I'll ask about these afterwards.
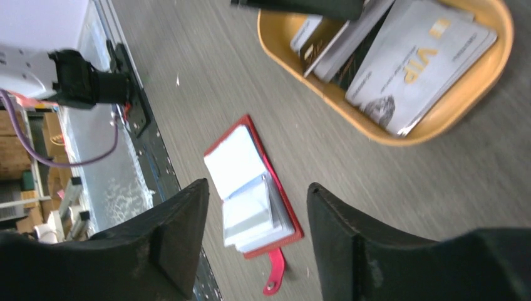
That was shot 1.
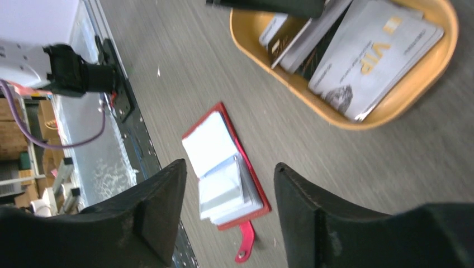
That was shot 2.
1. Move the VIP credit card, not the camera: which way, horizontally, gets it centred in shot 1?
left
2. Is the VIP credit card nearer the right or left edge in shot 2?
right
